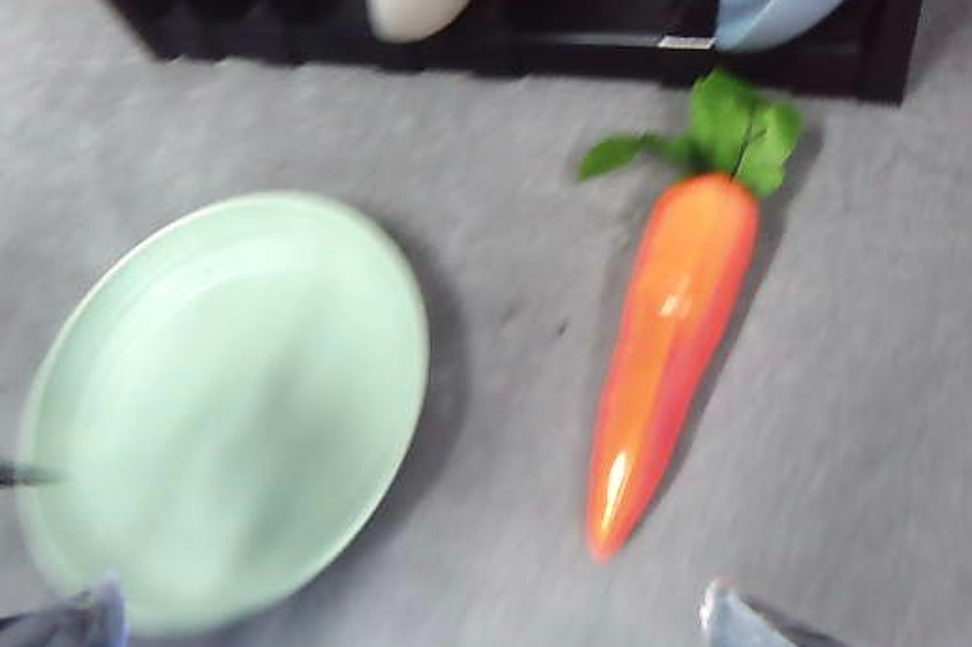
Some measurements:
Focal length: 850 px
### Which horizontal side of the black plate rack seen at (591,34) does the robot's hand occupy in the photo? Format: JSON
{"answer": "left"}

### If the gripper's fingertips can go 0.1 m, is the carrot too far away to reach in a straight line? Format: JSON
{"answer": true}

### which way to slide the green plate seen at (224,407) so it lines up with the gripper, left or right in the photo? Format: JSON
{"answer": "right"}

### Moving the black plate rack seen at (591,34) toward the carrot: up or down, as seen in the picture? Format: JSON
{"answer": "down"}

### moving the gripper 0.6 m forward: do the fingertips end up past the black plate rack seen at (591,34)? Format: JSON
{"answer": true}

